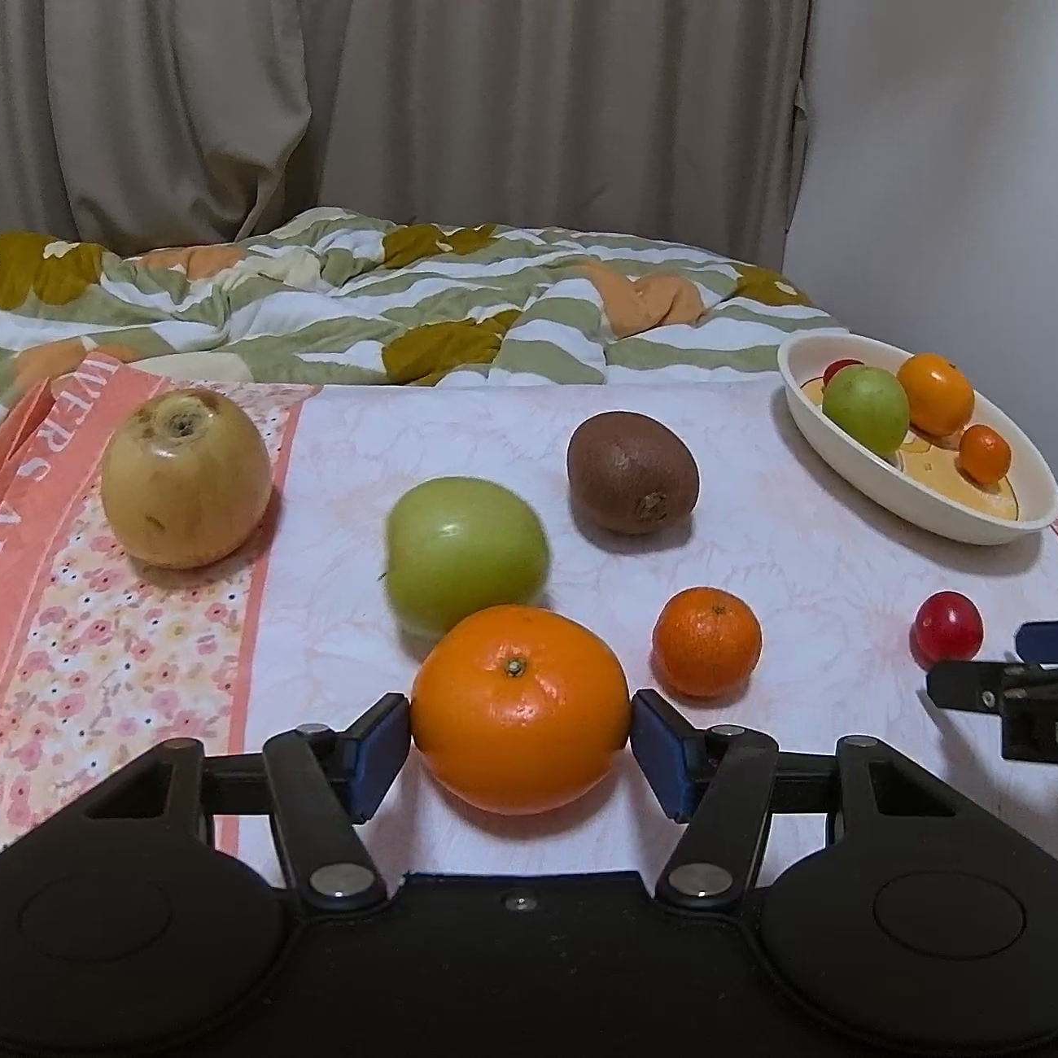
- the brown kiwi @ (632, 475) grip opening: 5 centimetres
- the big orange @ (519, 699) span across: 5 centimetres
- the big orange @ (519, 699) / the brown kiwi @ (632, 475) distance: 12 centimetres
- farthest of the big orange @ (519, 699) and the brown kiwi @ (632, 475): the brown kiwi
